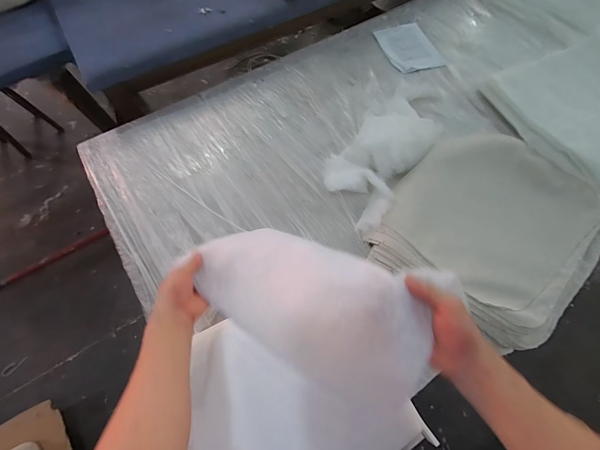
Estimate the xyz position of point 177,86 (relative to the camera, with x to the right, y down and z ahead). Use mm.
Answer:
(-865, -978, 1971)

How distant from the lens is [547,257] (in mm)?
692

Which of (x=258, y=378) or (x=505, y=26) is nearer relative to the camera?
(x=258, y=378)

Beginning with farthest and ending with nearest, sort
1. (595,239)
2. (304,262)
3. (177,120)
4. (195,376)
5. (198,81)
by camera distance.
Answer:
(198,81), (177,120), (595,239), (195,376), (304,262)

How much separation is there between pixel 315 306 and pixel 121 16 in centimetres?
133.3

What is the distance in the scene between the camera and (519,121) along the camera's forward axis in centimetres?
94.4

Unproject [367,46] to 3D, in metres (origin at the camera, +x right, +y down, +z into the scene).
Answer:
(0.288, -0.766, 1.197)

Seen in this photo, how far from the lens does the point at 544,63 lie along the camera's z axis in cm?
102.9

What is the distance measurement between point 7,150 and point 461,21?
8.498ft

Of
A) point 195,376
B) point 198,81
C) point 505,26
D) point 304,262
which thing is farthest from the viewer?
point 198,81

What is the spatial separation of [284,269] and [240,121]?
73.7cm

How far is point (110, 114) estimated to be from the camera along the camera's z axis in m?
1.364

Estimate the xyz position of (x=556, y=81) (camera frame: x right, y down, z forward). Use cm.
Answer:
(91.2, -51.2, 99.1)

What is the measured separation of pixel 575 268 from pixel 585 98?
2.101ft

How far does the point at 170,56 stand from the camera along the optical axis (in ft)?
3.274

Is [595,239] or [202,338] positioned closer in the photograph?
[202,338]

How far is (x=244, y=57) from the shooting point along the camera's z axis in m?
2.049

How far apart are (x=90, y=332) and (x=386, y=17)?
6.622 feet

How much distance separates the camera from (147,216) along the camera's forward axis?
83.7 cm

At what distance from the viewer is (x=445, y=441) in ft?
3.591

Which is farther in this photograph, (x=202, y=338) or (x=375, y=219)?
(x=375, y=219)

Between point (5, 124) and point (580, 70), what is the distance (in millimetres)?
2950

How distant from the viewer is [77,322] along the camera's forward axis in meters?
1.328
